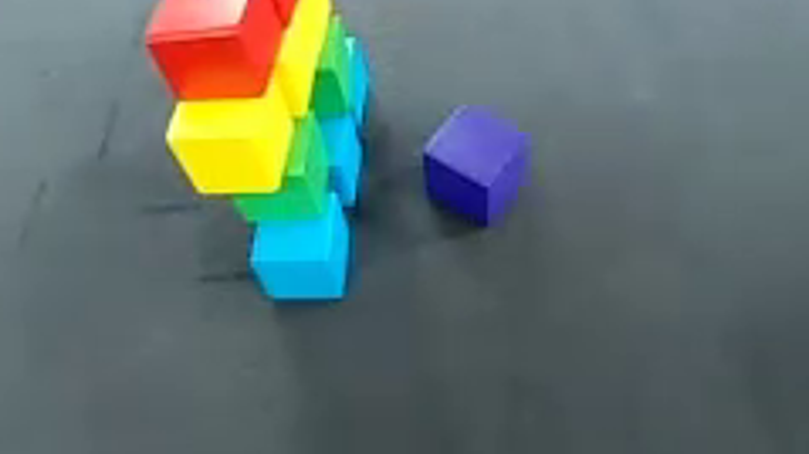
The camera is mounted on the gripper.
farther one between the yellow cube near x=231, y=140 and the purple cube near x=478, y=150:
the purple cube
the yellow cube near x=231, y=140 width estimate:
3.8 cm
3D distance between the red cube near x=214, y=28 and the blue cube near x=299, y=259:
9.3 cm
distant one of the red cube near x=214, y=28, the blue cube near x=299, y=259:
the blue cube
